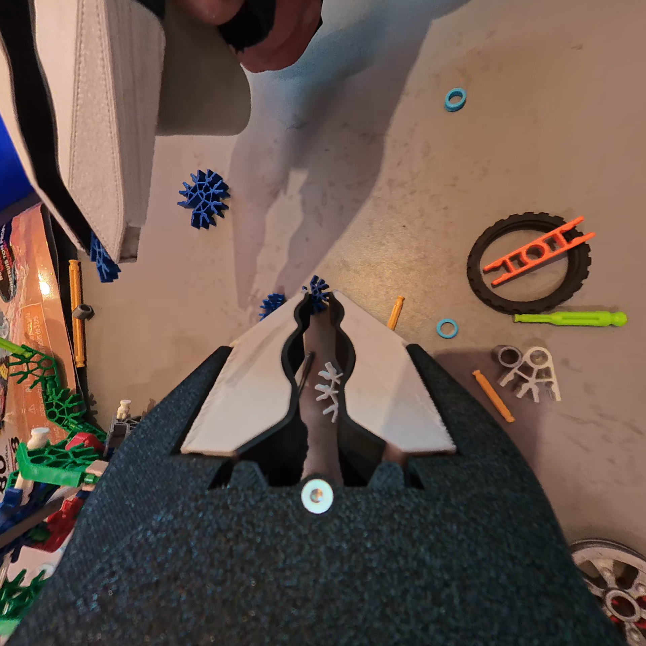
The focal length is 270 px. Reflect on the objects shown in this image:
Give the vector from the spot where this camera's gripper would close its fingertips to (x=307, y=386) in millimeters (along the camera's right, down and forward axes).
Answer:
(-9, 52, 5)

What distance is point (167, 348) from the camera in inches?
7.50

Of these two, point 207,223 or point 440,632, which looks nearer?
point 440,632

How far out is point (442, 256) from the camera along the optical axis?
136 mm

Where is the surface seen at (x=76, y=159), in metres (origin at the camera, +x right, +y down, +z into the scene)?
(-0.063, -0.042, 0.070)

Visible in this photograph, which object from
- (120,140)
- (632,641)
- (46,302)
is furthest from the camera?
(46,302)

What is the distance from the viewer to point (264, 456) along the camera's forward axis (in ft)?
0.221

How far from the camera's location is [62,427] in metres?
0.198

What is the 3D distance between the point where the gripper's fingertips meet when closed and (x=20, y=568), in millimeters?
340

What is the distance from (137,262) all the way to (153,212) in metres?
0.039

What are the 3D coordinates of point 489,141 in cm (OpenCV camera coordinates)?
(8.0, -8.8, 13.1)

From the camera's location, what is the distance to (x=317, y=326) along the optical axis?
15.6cm

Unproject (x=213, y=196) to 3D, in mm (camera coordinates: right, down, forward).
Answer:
(-71, -82, 176)

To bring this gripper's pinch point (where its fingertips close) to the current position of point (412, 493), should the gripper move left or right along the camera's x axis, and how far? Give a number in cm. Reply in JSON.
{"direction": "right", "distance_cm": 1.7}

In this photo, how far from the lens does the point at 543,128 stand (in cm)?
12.4

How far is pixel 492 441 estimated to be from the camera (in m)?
0.065

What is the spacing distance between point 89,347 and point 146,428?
0.204 m

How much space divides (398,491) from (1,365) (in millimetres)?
343

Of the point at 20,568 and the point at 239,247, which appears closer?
the point at 239,247

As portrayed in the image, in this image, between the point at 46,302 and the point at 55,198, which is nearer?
the point at 55,198

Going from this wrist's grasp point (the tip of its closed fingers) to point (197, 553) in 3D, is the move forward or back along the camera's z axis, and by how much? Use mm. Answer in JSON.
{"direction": "back", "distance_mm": 108}

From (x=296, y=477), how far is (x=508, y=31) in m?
0.252

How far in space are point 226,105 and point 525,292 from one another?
145 mm

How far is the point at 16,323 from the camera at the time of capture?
21.7 cm

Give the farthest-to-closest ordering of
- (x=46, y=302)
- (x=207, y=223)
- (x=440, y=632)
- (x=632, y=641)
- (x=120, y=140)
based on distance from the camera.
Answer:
(x=46, y=302), (x=207, y=223), (x=632, y=641), (x=120, y=140), (x=440, y=632)

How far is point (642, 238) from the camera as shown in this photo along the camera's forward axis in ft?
0.367

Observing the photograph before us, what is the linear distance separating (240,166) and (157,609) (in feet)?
0.658
